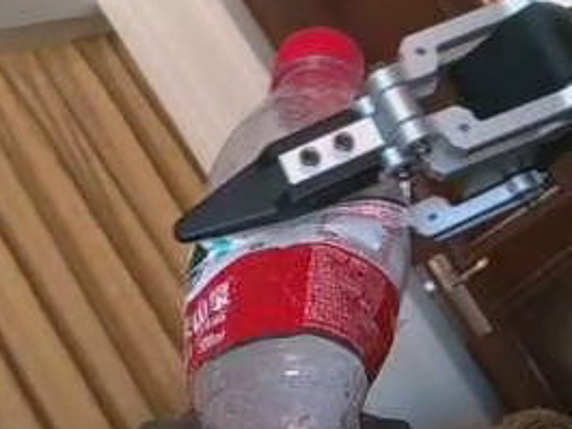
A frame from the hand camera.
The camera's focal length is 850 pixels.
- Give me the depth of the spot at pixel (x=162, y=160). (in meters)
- Roughly 3.16m from the viewpoint.
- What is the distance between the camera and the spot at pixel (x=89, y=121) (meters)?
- Around 3.06m.
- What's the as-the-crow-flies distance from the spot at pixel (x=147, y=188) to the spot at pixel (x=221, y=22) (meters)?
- About 0.84m, straight-line.
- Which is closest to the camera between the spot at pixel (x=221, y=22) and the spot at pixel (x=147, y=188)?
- Pretty sure it's the spot at pixel (x=221, y=22).
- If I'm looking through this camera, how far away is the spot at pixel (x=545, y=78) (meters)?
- Depth: 0.25m.
